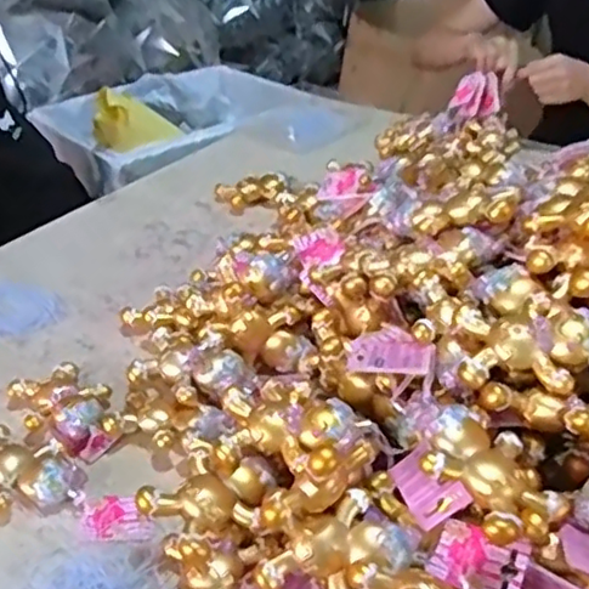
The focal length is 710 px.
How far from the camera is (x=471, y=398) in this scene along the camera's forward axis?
1.762 feet

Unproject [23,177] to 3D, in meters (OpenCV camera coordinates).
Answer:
(-0.462, -0.193, 1.215)

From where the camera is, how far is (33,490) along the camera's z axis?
555 mm

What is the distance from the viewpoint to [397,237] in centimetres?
68.8

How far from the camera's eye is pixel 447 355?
1.817 feet

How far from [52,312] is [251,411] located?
0.366 m

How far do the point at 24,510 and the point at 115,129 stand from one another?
827mm

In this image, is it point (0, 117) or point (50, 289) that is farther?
point (0, 117)

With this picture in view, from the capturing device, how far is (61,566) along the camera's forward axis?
0.504 meters

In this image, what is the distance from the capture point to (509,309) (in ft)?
1.938

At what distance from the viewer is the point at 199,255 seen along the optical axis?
932 millimetres

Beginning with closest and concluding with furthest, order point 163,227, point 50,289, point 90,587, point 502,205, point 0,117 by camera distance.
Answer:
point 90,587
point 502,205
point 50,289
point 163,227
point 0,117

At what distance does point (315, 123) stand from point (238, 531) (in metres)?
0.920

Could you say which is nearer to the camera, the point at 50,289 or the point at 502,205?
the point at 502,205

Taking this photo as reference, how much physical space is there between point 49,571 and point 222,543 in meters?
0.136

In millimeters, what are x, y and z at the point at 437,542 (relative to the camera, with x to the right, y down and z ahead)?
(100, 175, 486)

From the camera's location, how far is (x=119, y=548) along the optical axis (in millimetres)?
519

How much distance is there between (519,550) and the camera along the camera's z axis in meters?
0.459

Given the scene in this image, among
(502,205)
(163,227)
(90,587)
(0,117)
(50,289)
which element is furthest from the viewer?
(0,117)

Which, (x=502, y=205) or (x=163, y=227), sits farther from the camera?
(x=163, y=227)

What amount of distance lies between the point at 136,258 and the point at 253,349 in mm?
279

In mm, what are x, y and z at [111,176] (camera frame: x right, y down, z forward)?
(-323, -199, 1259)

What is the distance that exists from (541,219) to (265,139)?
0.686 meters
